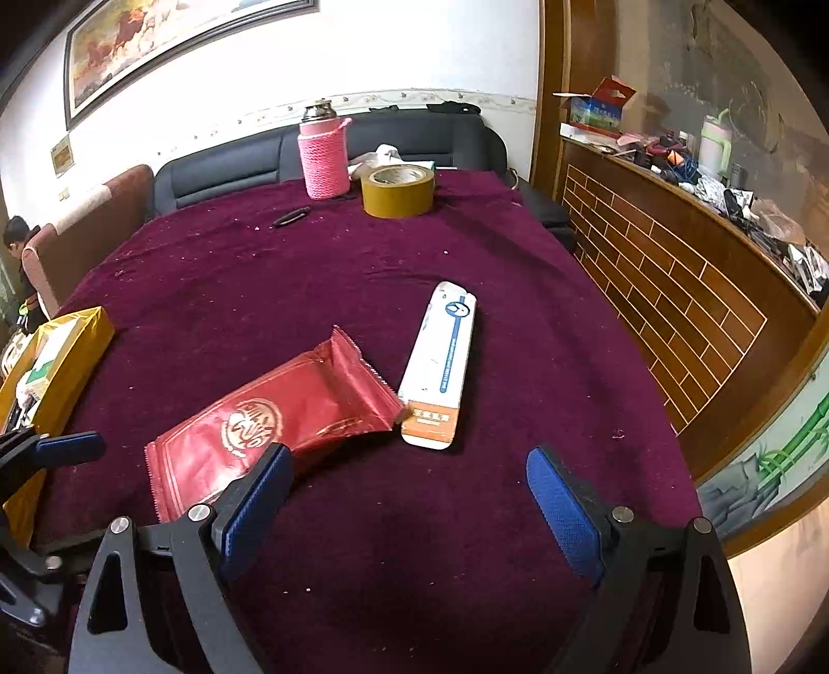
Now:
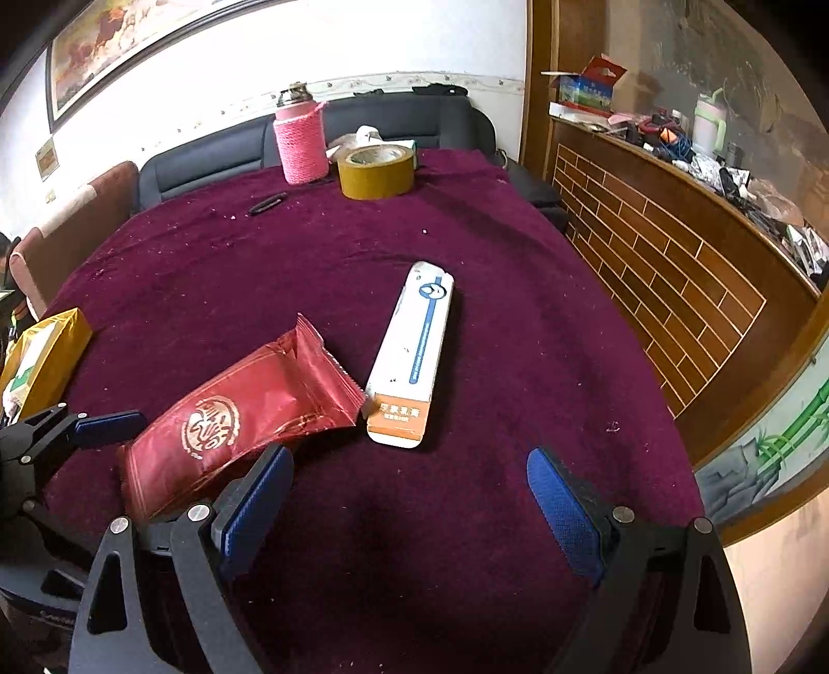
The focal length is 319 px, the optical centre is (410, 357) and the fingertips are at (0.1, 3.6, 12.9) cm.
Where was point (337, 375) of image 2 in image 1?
[374, 383]
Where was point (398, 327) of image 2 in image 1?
[426, 341]
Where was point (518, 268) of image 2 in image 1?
[533, 288]
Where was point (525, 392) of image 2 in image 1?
[541, 402]
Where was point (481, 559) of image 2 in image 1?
[498, 556]
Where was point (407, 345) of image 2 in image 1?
[435, 357]
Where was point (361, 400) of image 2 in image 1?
[399, 407]
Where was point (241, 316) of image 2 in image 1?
[270, 325]
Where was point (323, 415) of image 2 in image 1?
[362, 419]
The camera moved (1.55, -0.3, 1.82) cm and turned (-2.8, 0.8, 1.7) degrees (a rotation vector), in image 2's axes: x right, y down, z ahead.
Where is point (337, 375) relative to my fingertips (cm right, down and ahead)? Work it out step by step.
Match in image 1: (374, 383)
Lens distortion: small
With the camera's turn undone = (374, 383) rotated by (2.8, -0.8, -1.7) degrees = (370, 369)
Disparity in x = 370 - 337 = 33 px
Pixels from centre = 370 - 410 = -40 px
Depth = (focal length × move right - pixels from centre × move ahead) / disparity = (319 × 1.55 - (-40) × 1.82) / 33 = (494.45 - (-72.8)) / 33 = 567.25 / 33 = 17.2 cm
Right of the camera = (x - centre x) × depth / focal length = (337 - 410) × 17.2 / 319 = -3.9 cm
Down from the camera = (y - centre y) × depth / focal length = (375 - 357) × 17.2 / 319 = 1.0 cm
From the fingertips = (right, down, depth) - fingertips = (-3.9, 1.0, 17.2) - (0.1, 3.6, 12.9) = (-4.0, -2.6, 4.3) cm
Is that point where the fingertips would close? no
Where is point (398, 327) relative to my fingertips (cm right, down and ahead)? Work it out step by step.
Match in image 1: (426, 341)
Lens distortion: small
With the camera's turn undone = (426, 341) rotated by (2.8, -0.8, -1.7) degrees = (421, 325)
Disparity in x = 421 - 398 = 23 px
Pixels from centre = 421 - 410 = 11 px
Depth = (focal length × move right - pixels from centre × move ahead) / disparity = (319 × 1.55 - 11 × 1.82) / 23 = (494.45 - 20.02) / 23 = 474.43 / 23 = 20.6 cm
Right of the camera = (x - centre x) × depth / focal length = (398 - 410) × 20.6 / 319 = -0.8 cm
Down from the camera = (y - centre y) × depth / focal length = (327 - 357) × 20.6 / 319 = -1.9 cm
From the fingertips = (right, down, depth) - fingertips = (-0.8, -1.9, 20.6) - (0.1, 3.6, 12.9) = (-0.9, -5.5, 7.7) cm
Is that point where the fingertips would close? no
